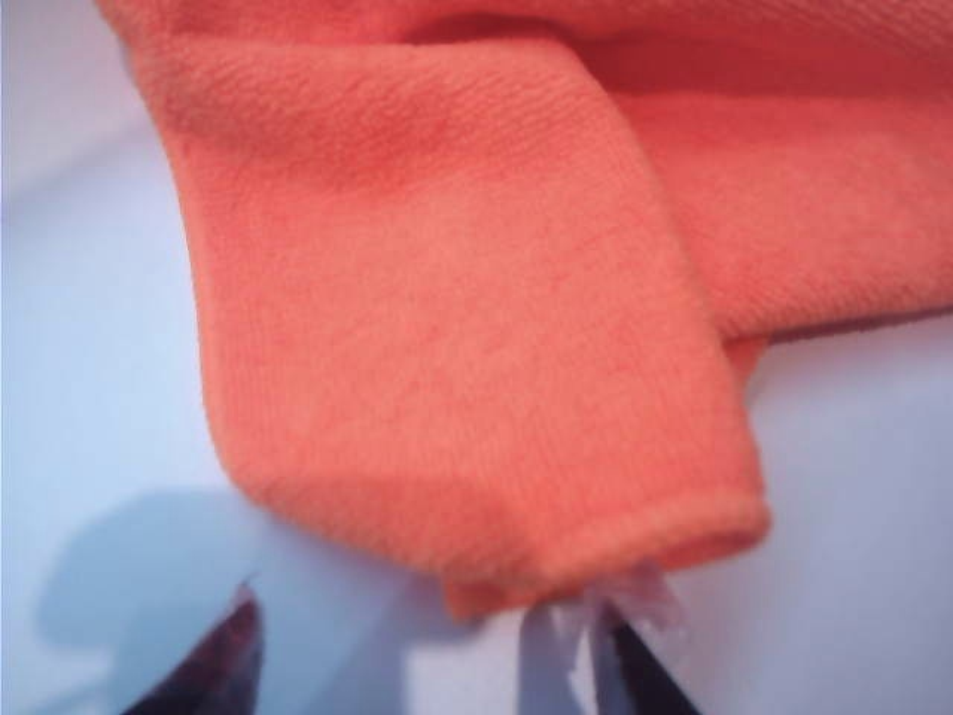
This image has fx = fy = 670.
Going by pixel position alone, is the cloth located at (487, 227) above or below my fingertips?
Above.
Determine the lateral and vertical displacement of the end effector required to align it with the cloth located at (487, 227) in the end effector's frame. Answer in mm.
8 mm to the right, 35 mm up.
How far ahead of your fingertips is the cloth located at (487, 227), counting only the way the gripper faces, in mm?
72 mm.
